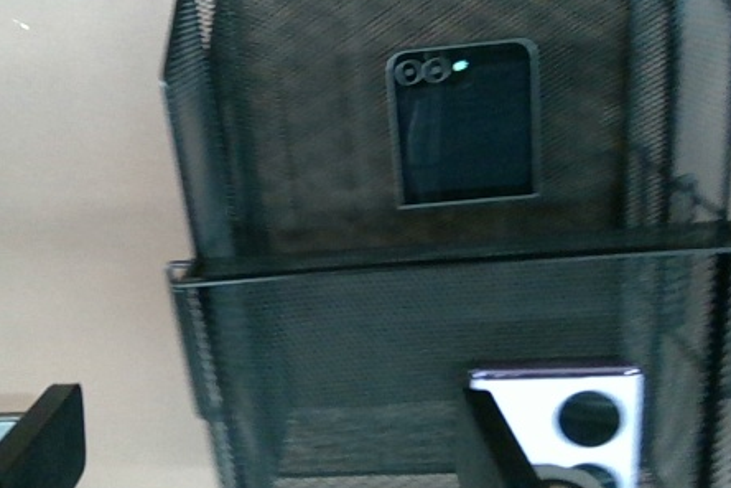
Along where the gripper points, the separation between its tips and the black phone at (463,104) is 16 centimeters.
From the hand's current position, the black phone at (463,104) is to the right.
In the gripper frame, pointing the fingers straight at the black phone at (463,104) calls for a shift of 8 centimeters right and 8 centimeters up.
